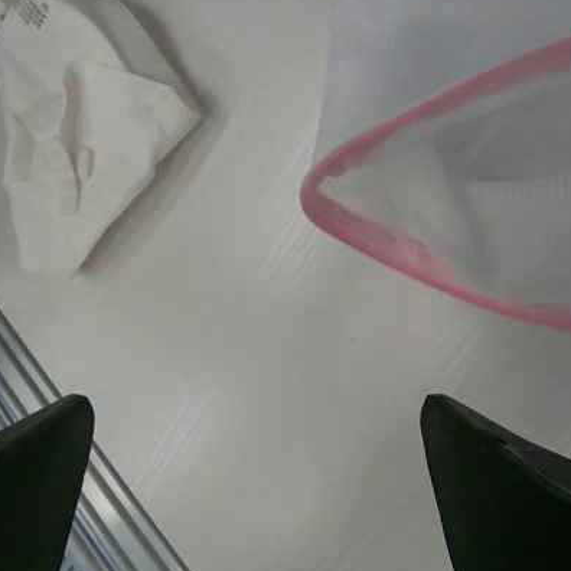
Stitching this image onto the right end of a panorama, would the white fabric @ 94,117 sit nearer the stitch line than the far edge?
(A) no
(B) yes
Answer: B
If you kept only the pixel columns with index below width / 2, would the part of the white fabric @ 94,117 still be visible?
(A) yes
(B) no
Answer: A
